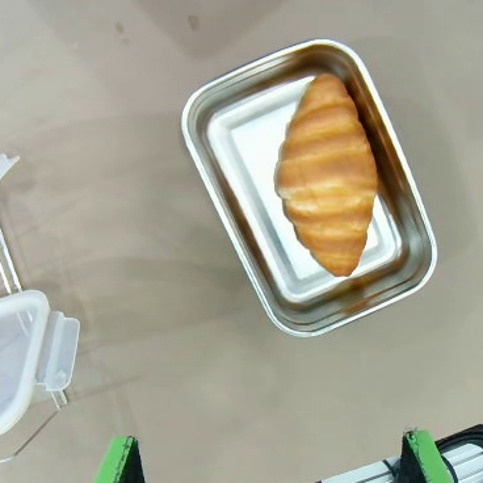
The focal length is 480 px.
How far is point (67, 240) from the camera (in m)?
0.36
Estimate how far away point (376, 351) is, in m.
0.39
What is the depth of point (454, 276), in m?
0.37
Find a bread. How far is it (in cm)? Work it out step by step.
Position in the image: (327, 177)
Edges: (279, 164), (377, 183)
Span in pixels = √((377 − 279)² + (183 − 164)²) = 100 px
Physical span ≈ 6.9 cm
Distance from the camera = focal length × physical span ÷ span in pixels = 480 × 6.9 ÷ 100 = 33.1 cm
